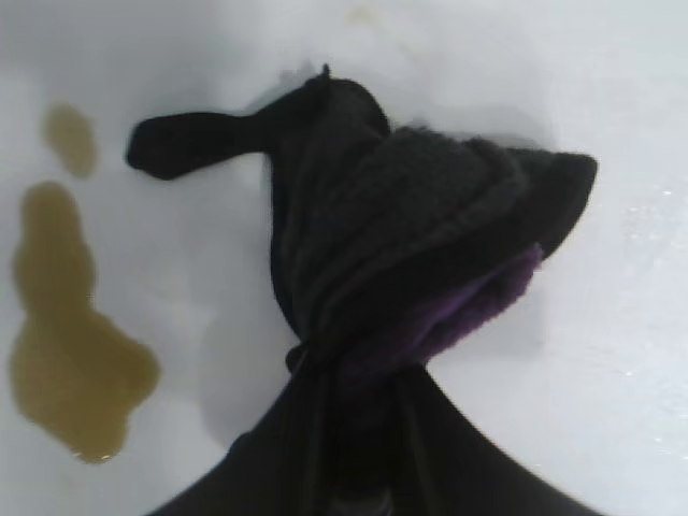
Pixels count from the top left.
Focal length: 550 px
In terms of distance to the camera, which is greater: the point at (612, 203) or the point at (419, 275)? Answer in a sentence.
The point at (612, 203) is the farther one.
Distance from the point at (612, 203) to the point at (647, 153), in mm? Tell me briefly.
Around 15 mm, point to point.
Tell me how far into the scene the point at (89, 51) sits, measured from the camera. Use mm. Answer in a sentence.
The depth is 161 mm.
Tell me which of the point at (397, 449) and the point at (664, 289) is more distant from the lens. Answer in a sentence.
It would be the point at (664, 289).
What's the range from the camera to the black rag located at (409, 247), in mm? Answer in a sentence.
I'd say 102 mm.
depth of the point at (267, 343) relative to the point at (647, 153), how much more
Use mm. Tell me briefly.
23 mm behind.
